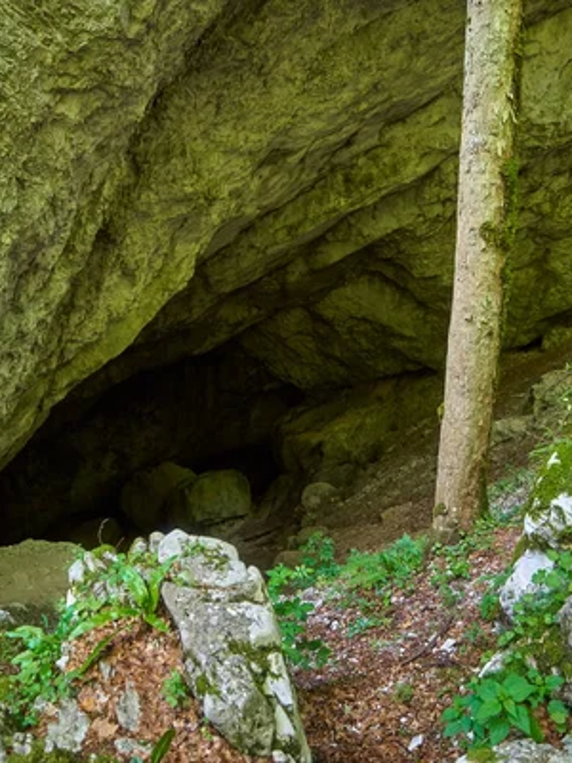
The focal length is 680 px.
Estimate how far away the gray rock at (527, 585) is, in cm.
312.9
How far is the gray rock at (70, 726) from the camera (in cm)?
263.1
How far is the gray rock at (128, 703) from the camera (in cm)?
266.8
